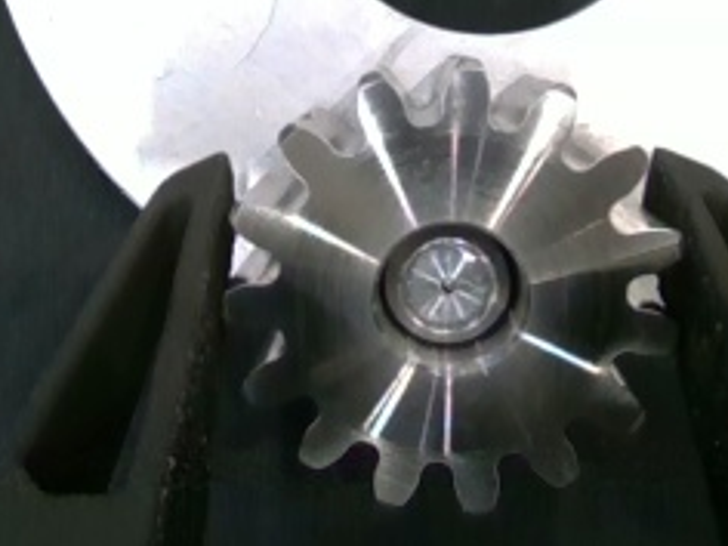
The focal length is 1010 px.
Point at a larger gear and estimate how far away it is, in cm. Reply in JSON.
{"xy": [458, 235], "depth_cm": 10.3}
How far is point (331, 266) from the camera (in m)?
0.10
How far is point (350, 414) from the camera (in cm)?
10.8
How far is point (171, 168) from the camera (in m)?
0.13
